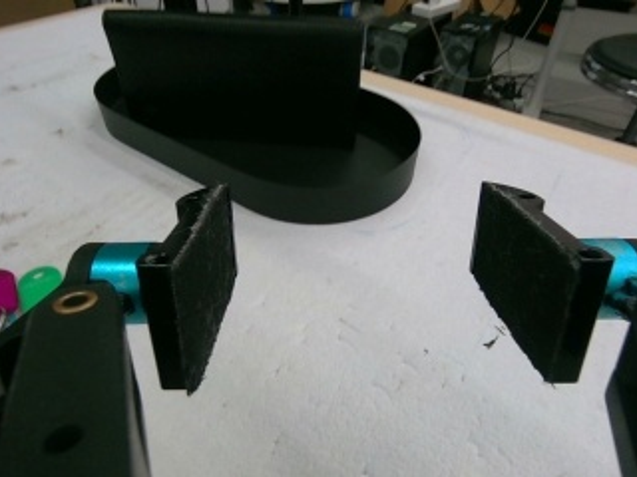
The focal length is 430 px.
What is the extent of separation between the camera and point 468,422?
18.8cm

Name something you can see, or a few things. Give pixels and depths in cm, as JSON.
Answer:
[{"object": "tray", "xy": [317, 205], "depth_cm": 27.1}]

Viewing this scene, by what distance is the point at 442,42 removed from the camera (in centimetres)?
156.9

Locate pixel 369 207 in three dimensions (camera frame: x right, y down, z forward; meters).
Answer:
(0.033, -0.020, 0.285)

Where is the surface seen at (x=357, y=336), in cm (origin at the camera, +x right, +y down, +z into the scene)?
(2.0, 5.0, 22.0)

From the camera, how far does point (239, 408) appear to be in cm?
19.1

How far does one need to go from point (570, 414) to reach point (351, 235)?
0.487ft

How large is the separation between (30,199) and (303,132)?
0.202 m

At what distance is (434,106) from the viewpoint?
417 mm

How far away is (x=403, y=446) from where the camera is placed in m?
0.180

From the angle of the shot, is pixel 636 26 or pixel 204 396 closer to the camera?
pixel 204 396

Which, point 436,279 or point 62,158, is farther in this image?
point 62,158

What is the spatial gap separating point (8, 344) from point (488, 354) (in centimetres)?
20.1

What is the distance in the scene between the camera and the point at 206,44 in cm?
30.9

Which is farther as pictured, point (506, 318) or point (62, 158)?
point (62, 158)

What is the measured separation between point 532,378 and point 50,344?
20.6 cm

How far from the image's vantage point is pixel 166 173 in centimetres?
32.4

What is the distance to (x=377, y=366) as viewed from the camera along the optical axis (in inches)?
8.16
